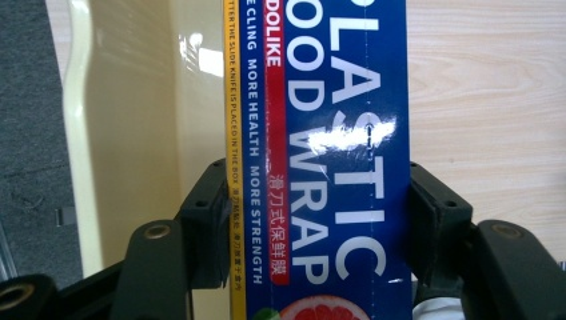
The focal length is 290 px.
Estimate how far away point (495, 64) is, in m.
0.322
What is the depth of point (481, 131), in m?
0.335
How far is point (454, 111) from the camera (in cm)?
32.6
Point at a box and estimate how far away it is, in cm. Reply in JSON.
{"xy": [317, 99], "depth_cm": 8.2}
